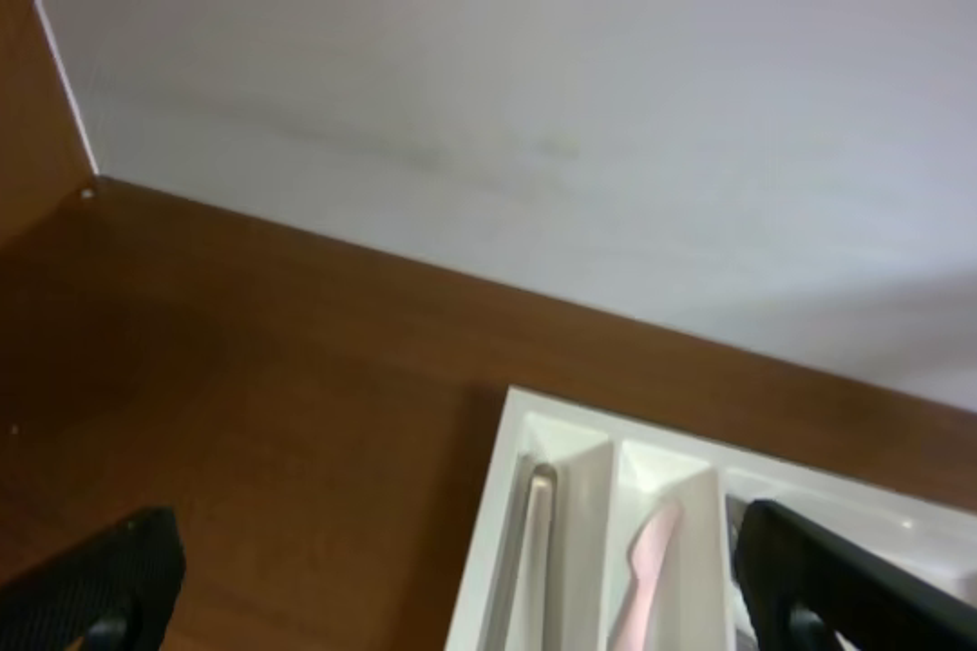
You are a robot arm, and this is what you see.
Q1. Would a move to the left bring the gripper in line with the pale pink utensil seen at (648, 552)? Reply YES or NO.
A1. NO.

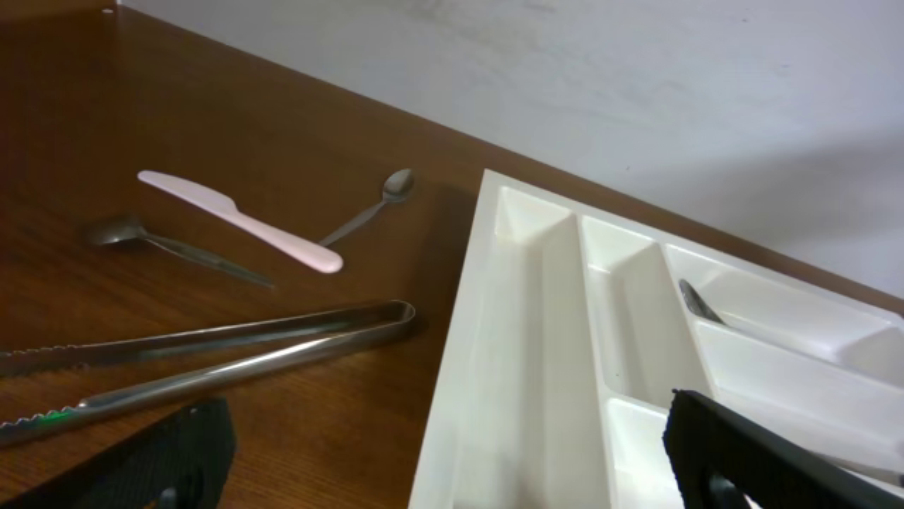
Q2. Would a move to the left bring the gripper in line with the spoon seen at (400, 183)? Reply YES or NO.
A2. YES.

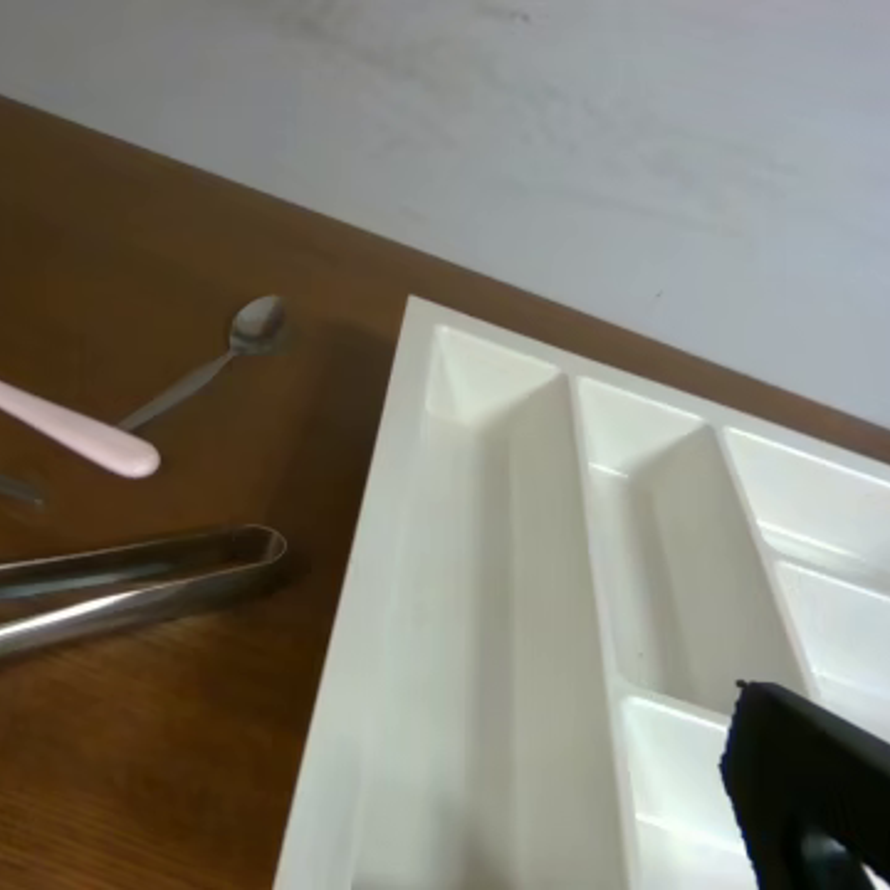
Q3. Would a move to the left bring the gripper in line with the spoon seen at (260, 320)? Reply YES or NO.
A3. YES.

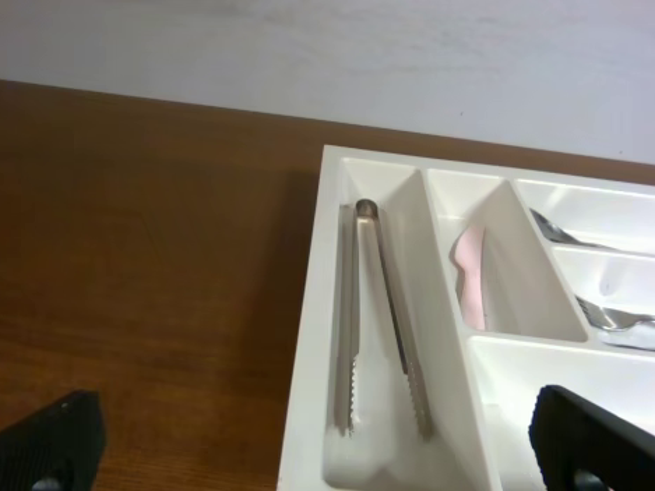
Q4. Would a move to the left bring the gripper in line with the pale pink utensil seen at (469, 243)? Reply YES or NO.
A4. NO.

